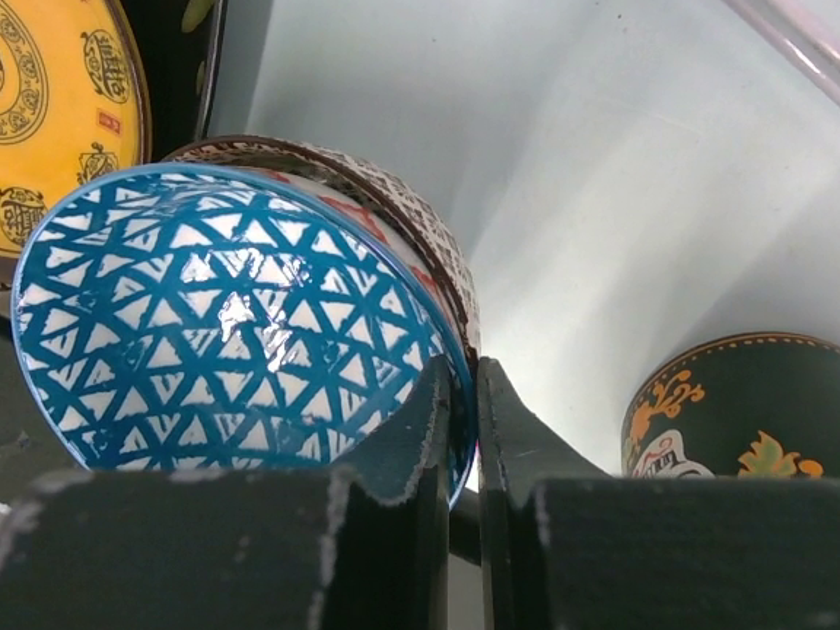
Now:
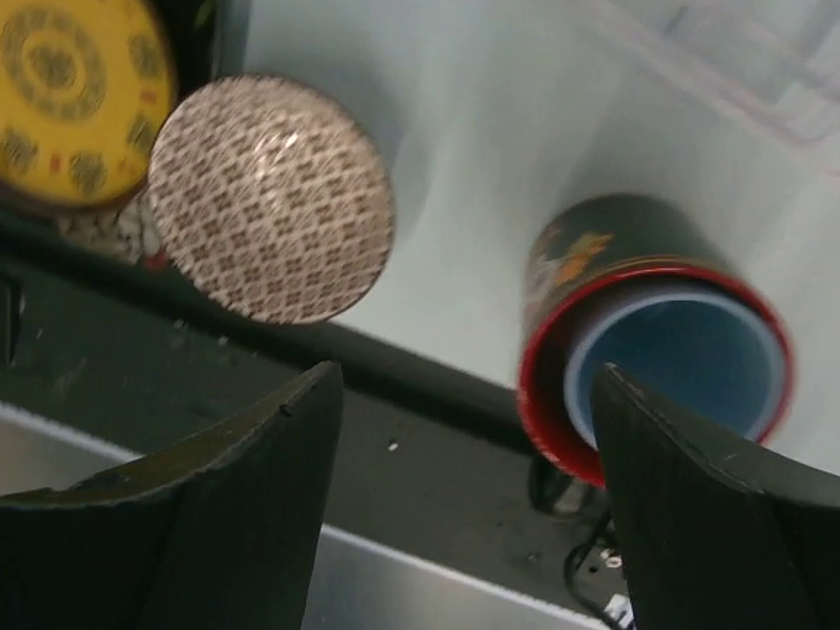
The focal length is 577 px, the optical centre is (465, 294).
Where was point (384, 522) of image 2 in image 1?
out of view
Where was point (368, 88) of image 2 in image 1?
[442, 148]
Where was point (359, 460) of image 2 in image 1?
hidden
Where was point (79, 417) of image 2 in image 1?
out of view
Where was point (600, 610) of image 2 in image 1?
out of view
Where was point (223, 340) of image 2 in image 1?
hidden
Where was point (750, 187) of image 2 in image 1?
out of view
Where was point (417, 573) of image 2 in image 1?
out of view
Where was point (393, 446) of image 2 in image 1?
hidden
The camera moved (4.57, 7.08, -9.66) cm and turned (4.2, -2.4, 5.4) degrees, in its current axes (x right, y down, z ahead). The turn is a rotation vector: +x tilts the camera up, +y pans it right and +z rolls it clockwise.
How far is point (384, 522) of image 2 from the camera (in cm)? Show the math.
In image 1: out of view, so can't triangulate
Depth ≈ 40.7 cm
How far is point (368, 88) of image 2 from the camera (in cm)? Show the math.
In image 1: (442, 148)
Lens distortion: small
Without the rotation = (442, 148) rotated by (-4.2, 2.4, -5.4) degrees = (455, 194)
Parallax in y = 194 - 88 = 106 px
Pixels from centre = 194 - 294 = -100 px
Depth = (focal length · move down - pixels from centre · move ahead) / parallax = (577 · 7.08 - (-100) · (-9.66)) / 106 = (4085.16 - 966) / 106 = 3119.16 / 106 = 29.4 cm
